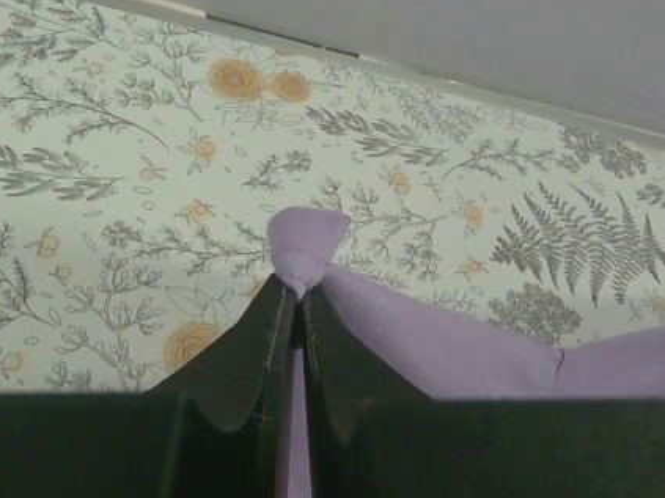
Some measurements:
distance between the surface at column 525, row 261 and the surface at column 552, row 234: 3.6 centimeters
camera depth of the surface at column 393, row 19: 47.7 centimeters
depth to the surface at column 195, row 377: 8.6 centimeters
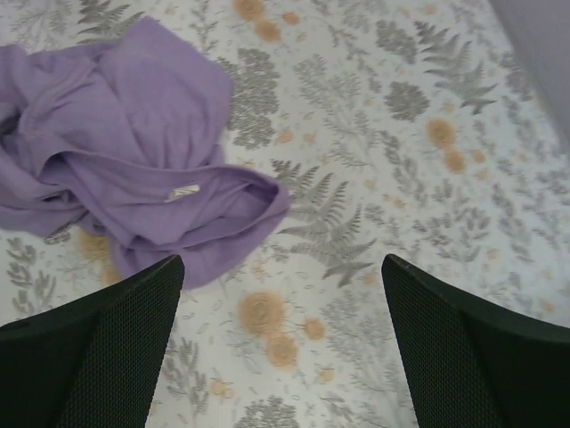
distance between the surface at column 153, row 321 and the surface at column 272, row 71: 36.6 centimeters
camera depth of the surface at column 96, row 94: 28.5 centimeters
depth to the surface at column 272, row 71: 41.5 centimeters
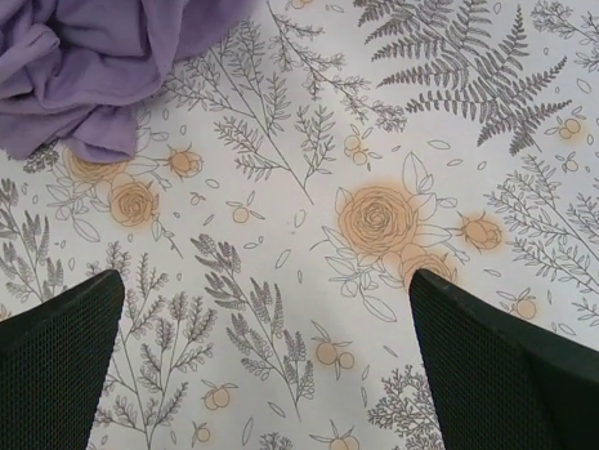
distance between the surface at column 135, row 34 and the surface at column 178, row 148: 7.4 centimeters
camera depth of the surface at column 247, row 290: 27.8 centimeters
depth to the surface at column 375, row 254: 28.0 centimeters
